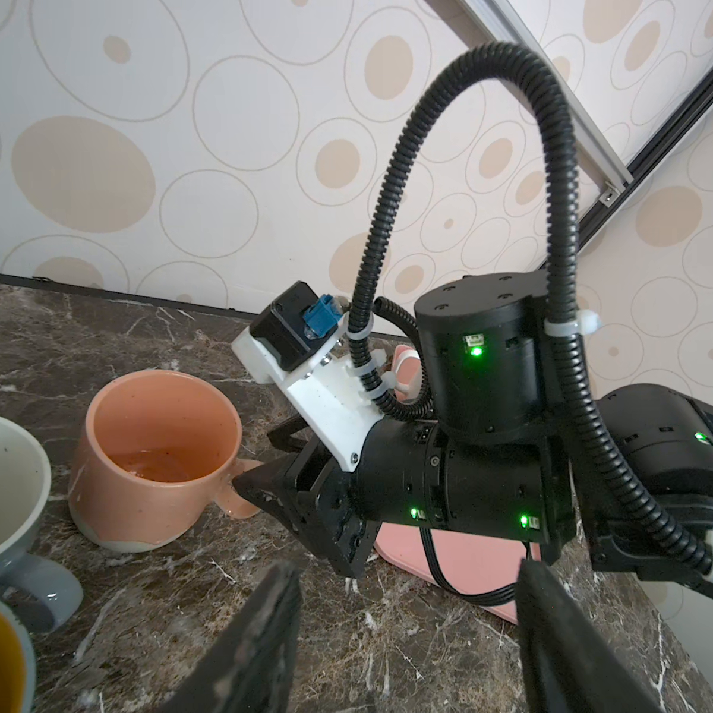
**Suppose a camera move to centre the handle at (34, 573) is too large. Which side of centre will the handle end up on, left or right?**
Right

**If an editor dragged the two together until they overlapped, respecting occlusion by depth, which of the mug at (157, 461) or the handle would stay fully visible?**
The handle

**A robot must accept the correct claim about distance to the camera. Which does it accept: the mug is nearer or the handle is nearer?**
The handle is nearer

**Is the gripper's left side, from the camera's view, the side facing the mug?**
Yes

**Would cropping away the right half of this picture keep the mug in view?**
Yes

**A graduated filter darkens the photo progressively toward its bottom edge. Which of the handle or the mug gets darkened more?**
The handle

